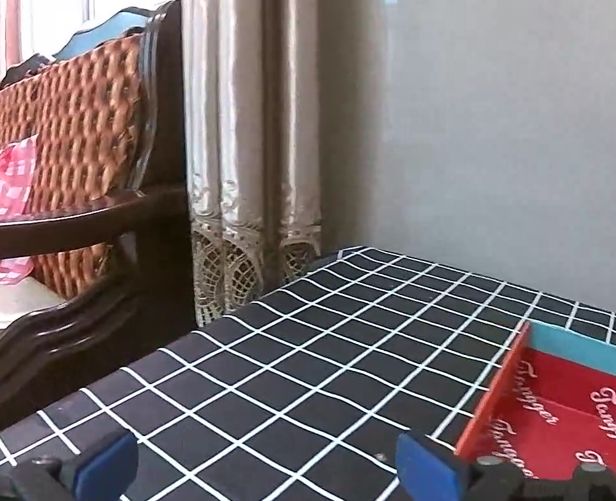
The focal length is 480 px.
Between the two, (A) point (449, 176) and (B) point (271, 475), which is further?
(A) point (449, 176)

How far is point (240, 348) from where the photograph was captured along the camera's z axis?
14.93 inches

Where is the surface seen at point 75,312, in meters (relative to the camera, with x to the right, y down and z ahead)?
(-0.346, 0.084, 0.649)

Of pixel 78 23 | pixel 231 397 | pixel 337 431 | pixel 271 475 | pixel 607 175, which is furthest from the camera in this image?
pixel 78 23

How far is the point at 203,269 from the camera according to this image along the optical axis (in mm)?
656

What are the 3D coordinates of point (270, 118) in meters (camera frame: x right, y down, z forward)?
(-0.047, -0.174, 0.608)

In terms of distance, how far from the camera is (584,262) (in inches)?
19.64

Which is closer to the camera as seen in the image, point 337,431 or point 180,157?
point 337,431

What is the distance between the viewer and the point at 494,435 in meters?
0.273

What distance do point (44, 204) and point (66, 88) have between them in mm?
243

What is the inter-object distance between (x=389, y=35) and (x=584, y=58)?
255 millimetres

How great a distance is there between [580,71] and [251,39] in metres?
0.395

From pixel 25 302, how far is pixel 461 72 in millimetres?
732

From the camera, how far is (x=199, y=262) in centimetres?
65.7

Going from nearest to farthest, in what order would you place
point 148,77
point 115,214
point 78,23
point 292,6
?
point 292,6 < point 115,214 < point 148,77 < point 78,23

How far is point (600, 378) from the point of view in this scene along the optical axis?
0.281 m

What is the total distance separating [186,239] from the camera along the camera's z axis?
724mm

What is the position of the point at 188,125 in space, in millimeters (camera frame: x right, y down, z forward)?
(-163, -178, 640)

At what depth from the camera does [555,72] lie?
1.565ft

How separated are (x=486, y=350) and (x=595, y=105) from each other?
319 mm

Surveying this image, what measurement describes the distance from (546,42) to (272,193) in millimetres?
403

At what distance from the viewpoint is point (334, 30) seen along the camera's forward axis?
635 millimetres

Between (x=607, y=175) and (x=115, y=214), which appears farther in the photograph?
(x=115, y=214)
